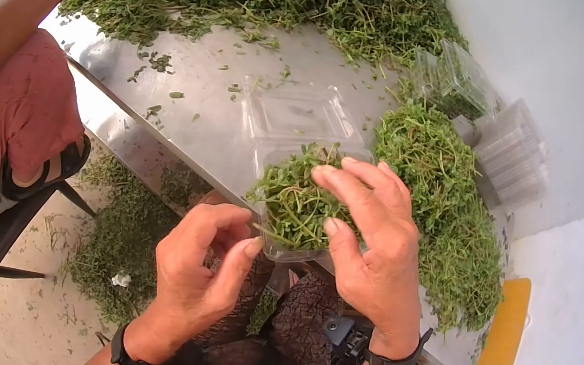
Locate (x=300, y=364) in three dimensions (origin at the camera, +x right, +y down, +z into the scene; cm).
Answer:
(2.0, 29.2, 39.3)

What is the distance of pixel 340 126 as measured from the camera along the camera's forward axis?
34.3 centimetres

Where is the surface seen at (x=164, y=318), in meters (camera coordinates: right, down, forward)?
(-0.100, 0.107, 0.191)

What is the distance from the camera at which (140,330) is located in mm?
198

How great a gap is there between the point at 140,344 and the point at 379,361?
22.0 cm

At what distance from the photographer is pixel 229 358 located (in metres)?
0.337

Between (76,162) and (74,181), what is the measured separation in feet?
1.543

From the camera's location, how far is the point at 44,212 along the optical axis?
758mm

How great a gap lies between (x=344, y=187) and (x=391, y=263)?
0.064 meters

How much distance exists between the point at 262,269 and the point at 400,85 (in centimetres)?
39.4

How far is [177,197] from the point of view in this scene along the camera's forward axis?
2.677ft

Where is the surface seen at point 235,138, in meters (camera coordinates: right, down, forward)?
(-0.061, -0.049, 0.304)

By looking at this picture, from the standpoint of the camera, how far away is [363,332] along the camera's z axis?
25.0 cm

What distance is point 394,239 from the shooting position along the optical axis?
0.187 m

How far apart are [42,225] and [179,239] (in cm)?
100.0

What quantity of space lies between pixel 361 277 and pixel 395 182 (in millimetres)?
85

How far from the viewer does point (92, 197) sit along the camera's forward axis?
85.4cm

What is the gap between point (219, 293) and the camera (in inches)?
7.80
